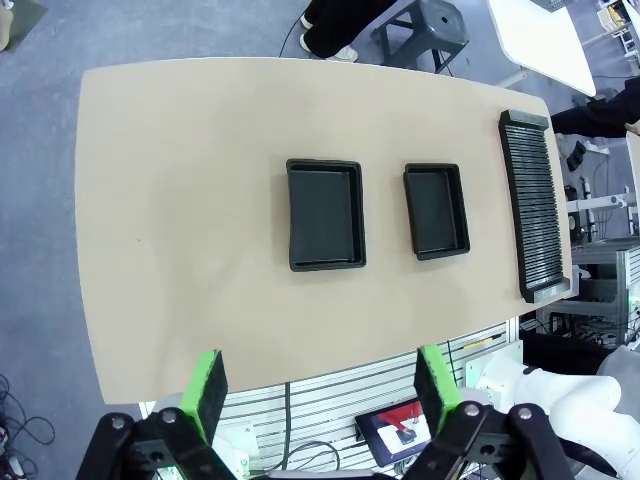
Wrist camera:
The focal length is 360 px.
[request] camera to point x=562, y=391 distance pls
[reply] 26.3 inches
[request] Which is further off, point x=522, y=26 or point x=240, y=339?
[reply] point x=522, y=26
[request] What distance is point x=119, y=94 from the camera at?
[reply] 20.7 inches
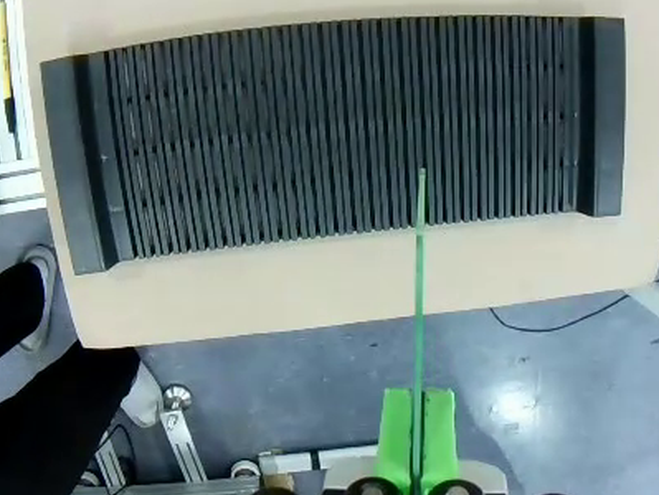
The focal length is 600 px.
[request] camera to point x=388, y=10 distance pls
[reply] 18.4 inches
[request] Which is further off, point x=509, y=183 or point x=362, y=381?
[reply] point x=362, y=381
[request] What distance is point x=309, y=142 from the camera at?
[reply] 18.8 inches
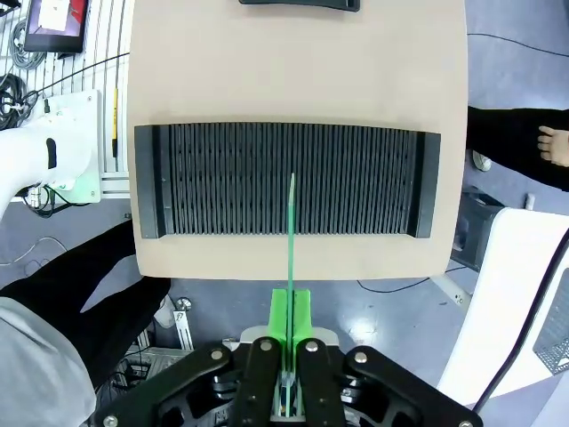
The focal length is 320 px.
[request] camera to point x=44, y=254 distance pls
[reply] 56.1 inches
[request] Which is further off, point x=338, y=34 or point x=183, y=342?
[reply] point x=183, y=342
[request] What distance is point x=10, y=279 from the camera at?
[reply] 57.1 inches
